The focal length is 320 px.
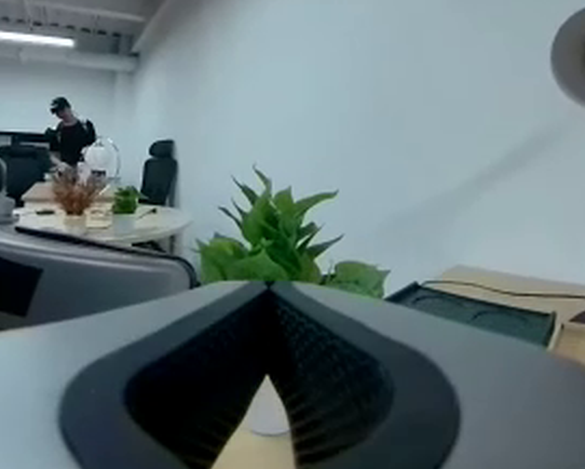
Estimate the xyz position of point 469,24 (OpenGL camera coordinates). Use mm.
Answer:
(490, 520, -690)

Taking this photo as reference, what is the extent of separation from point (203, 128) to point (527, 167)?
74.87 inches

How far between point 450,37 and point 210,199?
1747 mm

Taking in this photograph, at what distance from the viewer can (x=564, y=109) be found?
58.3cm

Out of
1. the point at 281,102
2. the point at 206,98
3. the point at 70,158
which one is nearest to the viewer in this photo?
the point at 281,102

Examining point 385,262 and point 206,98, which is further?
point 206,98

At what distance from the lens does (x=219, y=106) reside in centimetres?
186.2

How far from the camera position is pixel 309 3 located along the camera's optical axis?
43.69 inches

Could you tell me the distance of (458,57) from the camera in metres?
0.742

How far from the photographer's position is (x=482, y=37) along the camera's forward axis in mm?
676

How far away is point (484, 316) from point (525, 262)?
40.9 centimetres

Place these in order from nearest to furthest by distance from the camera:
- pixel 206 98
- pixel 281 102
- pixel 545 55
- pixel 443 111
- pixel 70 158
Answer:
pixel 545 55 < pixel 443 111 < pixel 281 102 < pixel 206 98 < pixel 70 158

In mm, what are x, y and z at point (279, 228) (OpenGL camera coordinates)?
(-13, 6, -343)

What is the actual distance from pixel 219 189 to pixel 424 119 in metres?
1.415

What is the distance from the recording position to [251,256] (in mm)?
322

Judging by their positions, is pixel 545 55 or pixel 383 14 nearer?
pixel 545 55

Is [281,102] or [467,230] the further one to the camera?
[281,102]

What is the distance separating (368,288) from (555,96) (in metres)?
0.680

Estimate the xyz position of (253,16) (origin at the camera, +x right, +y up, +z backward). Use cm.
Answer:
(-19.8, 111.8, -142.7)

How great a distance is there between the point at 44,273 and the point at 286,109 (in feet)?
4.547

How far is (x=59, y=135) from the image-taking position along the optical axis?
2697 millimetres

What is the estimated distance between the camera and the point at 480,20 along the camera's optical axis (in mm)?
664

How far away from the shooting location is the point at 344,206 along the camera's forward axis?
1.198 metres
